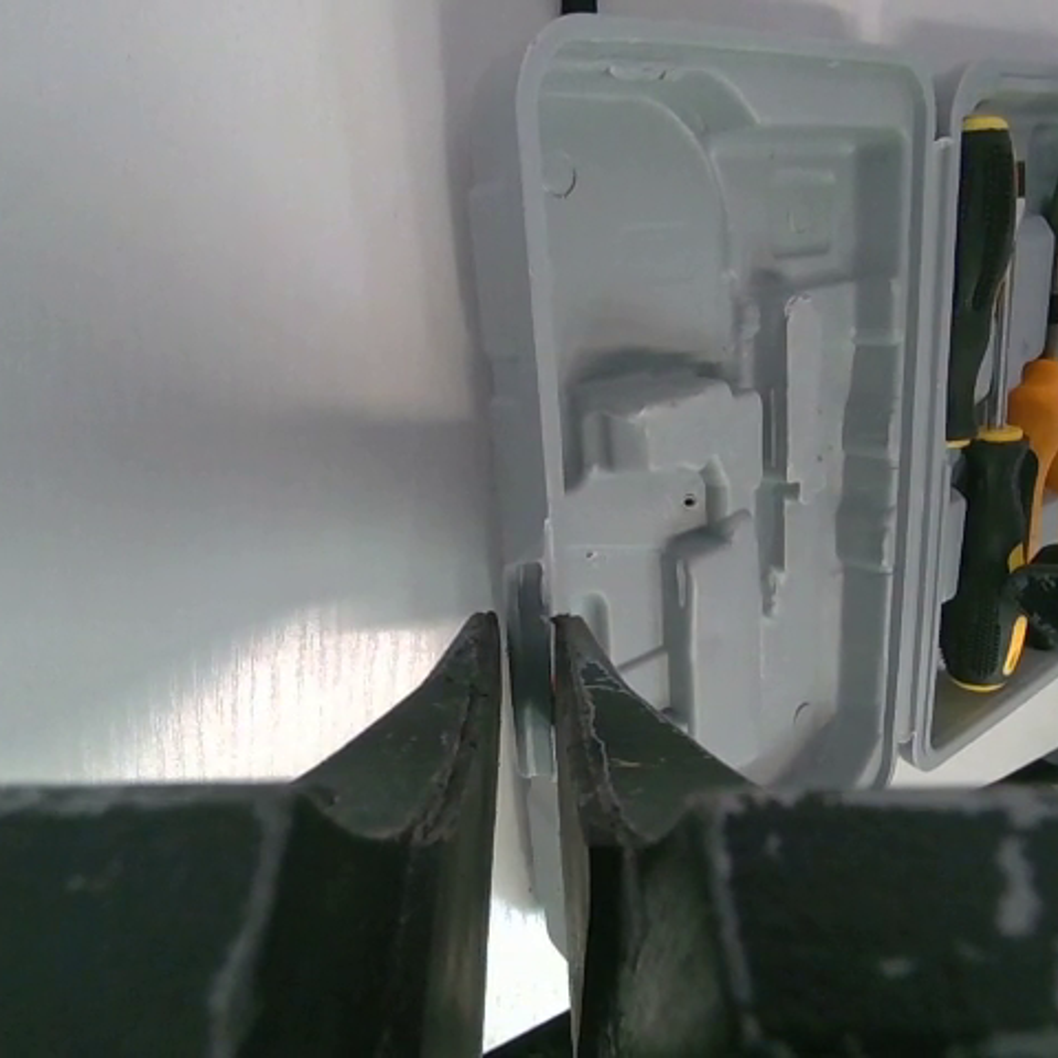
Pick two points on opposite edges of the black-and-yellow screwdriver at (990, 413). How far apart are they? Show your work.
Real size: about 16.5 cm
Edge pixels: (981, 691), (1000, 120)
Apparent size = sqrt((1000 - 981)^2 + (691 - 120)^2) = 571 px
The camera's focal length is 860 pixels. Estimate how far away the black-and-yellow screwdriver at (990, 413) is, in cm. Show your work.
Distance from the camera = focal length * real size / apparent size = 860 * 16.5 / 571 = 24.9 cm
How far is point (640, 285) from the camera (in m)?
0.178
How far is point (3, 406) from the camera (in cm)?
12.0
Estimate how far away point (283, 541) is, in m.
0.149
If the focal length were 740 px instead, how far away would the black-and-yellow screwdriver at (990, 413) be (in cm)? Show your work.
Distance from the camera = focal length * real size / apparent size = 740 * 16.5 / 571 = 21.4 cm
